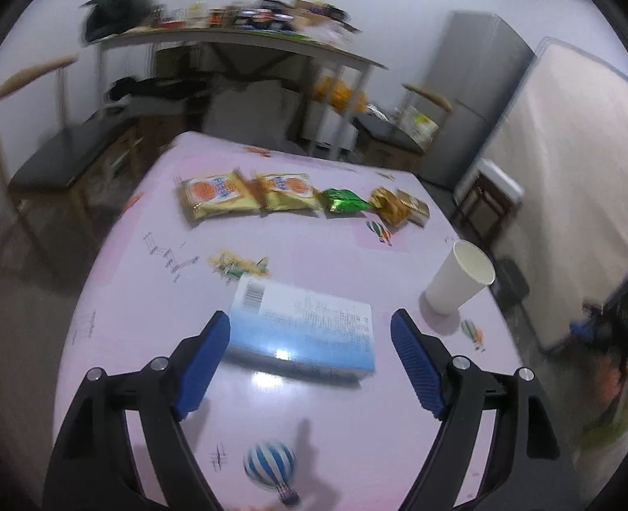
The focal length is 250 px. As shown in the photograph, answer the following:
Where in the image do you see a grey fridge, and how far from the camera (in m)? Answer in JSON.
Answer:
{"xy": [473, 93], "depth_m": 1.273}

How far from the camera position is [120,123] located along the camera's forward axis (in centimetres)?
52.5

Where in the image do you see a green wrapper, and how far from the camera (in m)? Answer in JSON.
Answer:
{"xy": [345, 200], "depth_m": 0.372}

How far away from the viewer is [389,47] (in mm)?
1509

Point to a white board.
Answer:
[574, 186]

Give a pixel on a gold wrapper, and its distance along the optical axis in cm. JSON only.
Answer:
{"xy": [397, 207], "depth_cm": 39.6}

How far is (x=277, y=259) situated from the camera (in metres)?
0.285

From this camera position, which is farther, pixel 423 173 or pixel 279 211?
pixel 423 173

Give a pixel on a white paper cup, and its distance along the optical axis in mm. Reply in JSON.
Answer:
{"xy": [459, 278], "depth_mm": 252}

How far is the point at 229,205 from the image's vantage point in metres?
0.303

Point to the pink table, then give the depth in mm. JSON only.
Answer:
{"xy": [155, 276], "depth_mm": 219}

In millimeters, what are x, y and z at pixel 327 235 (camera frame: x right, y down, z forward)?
(18, -27, 340)

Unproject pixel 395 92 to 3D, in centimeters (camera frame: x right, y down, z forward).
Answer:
(75.0, -146.8, 182.9)

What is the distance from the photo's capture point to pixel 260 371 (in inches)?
7.60

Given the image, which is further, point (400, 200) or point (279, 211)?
point (400, 200)

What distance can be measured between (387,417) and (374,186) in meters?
0.424

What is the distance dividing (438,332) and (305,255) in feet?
0.638

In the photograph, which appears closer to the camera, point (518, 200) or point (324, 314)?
point (324, 314)

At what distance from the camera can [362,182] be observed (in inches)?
18.99

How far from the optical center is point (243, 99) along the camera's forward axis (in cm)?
109.4

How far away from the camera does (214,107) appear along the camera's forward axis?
998 mm

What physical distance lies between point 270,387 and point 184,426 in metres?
0.082

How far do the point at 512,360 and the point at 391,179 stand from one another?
1.518ft
